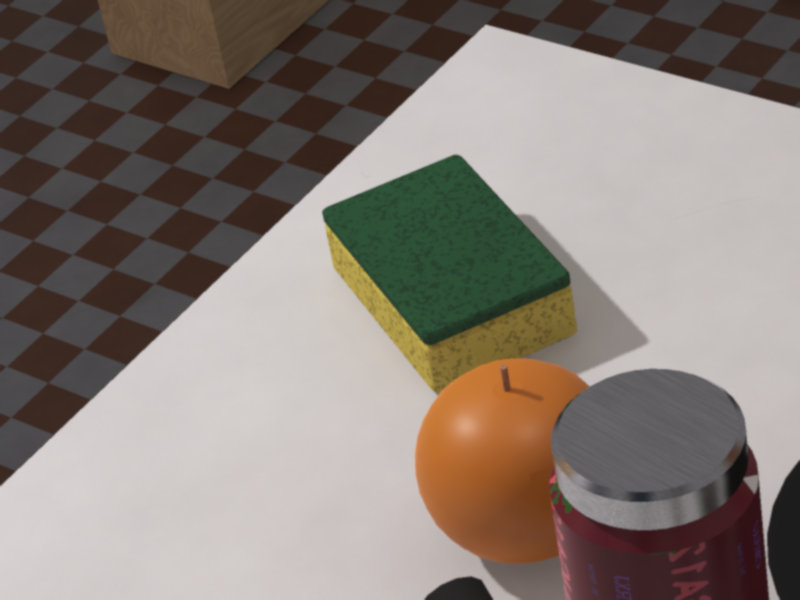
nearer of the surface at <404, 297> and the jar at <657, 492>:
the jar at <657, 492>
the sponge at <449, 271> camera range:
1010 millimetres
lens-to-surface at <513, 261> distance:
1009 millimetres
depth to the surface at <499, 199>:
1040 millimetres
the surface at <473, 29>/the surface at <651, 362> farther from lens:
the surface at <473, 29>
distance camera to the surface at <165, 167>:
2694 millimetres
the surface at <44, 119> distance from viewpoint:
2791 millimetres
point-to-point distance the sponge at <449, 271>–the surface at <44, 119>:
1832 millimetres
